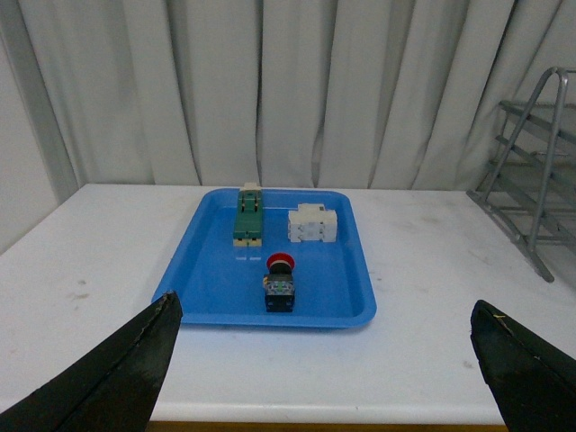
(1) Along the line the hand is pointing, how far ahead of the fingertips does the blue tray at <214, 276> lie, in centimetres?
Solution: 33.1 centimetres.
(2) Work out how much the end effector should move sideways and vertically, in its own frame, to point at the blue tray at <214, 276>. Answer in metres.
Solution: 0.113 metres left / 0.258 metres down.
